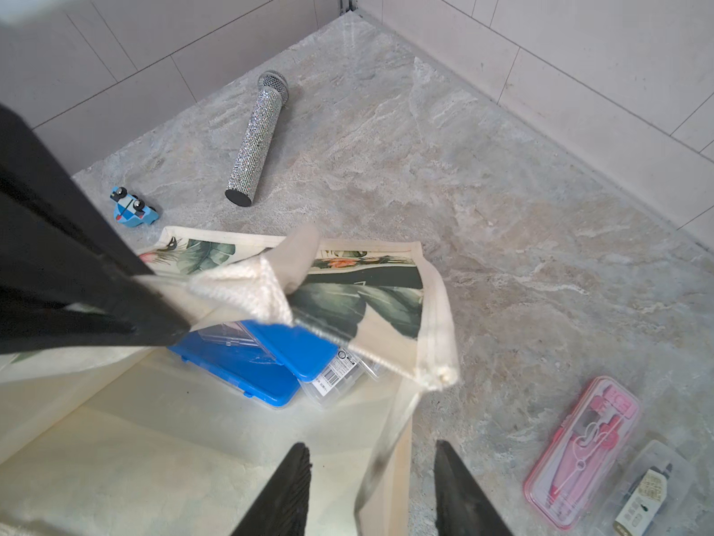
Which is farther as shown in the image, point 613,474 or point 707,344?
point 707,344

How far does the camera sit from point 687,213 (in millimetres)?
403

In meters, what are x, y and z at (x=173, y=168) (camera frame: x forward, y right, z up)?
(0.517, -0.304, 0.152)

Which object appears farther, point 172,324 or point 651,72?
point 651,72

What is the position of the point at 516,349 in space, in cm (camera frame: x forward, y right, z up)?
(35.9, 19.7, -9.4)

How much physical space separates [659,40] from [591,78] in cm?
7.4

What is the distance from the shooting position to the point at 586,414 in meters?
0.32

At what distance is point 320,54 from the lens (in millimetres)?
617

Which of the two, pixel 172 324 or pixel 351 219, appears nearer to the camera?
pixel 172 324

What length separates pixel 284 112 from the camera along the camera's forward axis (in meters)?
0.56

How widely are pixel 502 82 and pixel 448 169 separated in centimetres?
18.3

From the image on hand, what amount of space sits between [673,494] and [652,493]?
2.6 cm

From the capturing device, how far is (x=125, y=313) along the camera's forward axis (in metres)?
0.11

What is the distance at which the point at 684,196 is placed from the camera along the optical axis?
15.57 inches

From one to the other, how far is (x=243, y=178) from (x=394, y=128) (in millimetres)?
260

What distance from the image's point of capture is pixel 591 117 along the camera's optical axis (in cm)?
43.6

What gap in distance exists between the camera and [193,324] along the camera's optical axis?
0.404ft

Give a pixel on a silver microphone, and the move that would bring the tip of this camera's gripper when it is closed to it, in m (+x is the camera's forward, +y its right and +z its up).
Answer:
(257, 140), offset (0.390, -0.158, 0.239)
